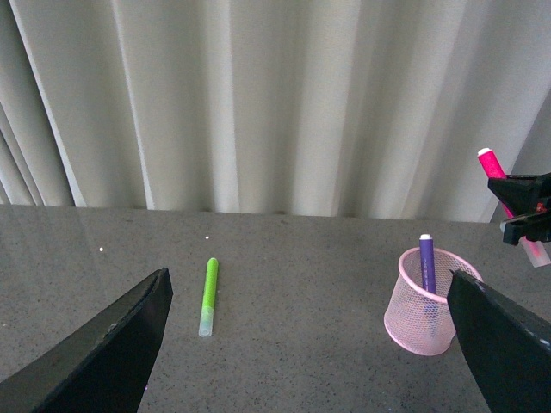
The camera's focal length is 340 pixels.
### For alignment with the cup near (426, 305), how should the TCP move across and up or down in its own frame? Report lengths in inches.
6.0 in right, then 7.8 in down

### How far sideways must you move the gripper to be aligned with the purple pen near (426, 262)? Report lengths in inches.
6.6 in right

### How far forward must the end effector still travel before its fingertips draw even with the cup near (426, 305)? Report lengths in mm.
184 mm

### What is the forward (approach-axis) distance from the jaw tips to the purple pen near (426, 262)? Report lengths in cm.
23.6 cm

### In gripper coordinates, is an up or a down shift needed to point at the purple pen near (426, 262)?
down

